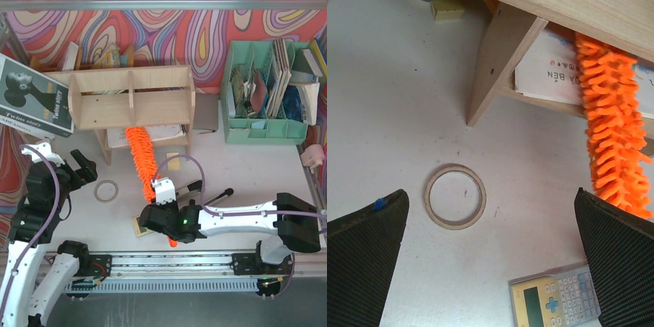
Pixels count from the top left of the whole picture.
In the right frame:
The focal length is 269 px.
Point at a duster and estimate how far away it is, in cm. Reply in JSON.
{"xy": [613, 129], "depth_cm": 30.0}
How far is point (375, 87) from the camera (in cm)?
39.9
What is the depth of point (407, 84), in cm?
41.7
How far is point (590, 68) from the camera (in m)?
0.309
